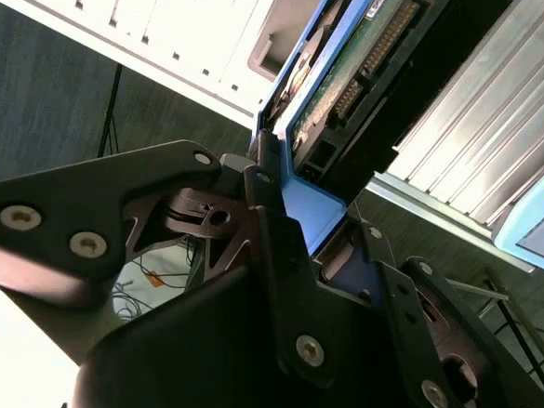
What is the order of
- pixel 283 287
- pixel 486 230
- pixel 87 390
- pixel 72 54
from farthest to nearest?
pixel 72 54 → pixel 486 230 → pixel 283 287 → pixel 87 390

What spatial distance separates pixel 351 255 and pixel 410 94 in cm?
5.4

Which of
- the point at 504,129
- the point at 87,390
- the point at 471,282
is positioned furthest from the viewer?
the point at 471,282

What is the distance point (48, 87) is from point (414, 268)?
1509mm

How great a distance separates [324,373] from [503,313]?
192.7 centimetres

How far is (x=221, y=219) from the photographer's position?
112 mm

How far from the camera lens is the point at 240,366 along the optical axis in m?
0.065

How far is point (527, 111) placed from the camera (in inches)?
18.74

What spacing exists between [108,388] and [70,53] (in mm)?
1450

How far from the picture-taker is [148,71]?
0.454 metres

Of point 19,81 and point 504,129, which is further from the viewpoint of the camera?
point 19,81

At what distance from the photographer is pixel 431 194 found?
21.45 inches

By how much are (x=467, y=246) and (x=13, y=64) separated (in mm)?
1906

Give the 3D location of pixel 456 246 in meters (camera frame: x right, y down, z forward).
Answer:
(0.809, 0.188, 1.608)

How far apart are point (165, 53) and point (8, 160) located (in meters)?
1.372

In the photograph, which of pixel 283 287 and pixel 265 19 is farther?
pixel 265 19

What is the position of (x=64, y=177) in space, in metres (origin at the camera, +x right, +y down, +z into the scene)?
(-0.045, -0.006, 0.079)

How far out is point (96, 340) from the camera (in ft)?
0.215

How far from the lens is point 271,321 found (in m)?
0.069

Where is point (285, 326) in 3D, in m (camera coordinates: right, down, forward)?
(0.002, 0.023, 0.068)

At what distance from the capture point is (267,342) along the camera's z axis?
68mm

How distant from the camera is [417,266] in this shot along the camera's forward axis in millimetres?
121

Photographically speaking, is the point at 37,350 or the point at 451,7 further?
the point at 451,7
